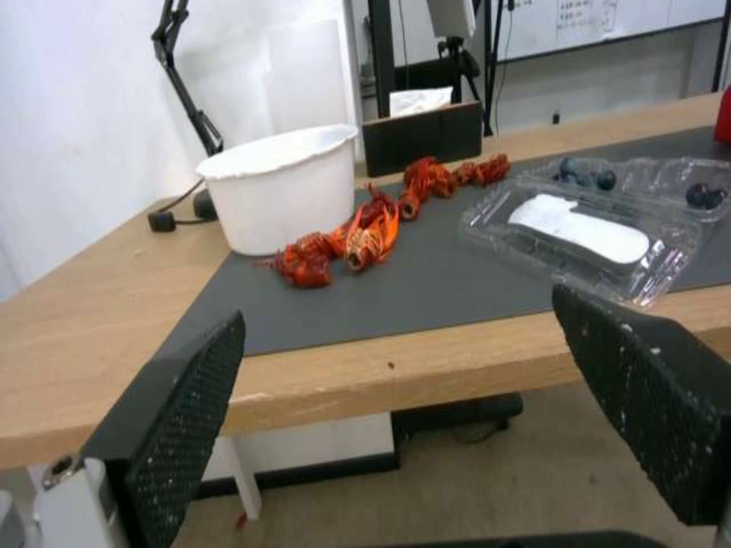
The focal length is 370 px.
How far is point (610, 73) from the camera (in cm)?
289.1
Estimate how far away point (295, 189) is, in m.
0.44
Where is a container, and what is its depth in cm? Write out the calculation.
Pixel: (282, 187)
Endpoints: (218, 214), (353, 160)
Span in the image = sqrt((353 - 218)**2 + (214 - 160)**2) = 145 px
True span ~ 18.3 cm
Depth = focal length * true span / span in the image = 370 * 18.3 / 145 = 46.7 cm
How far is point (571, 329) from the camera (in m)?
0.11
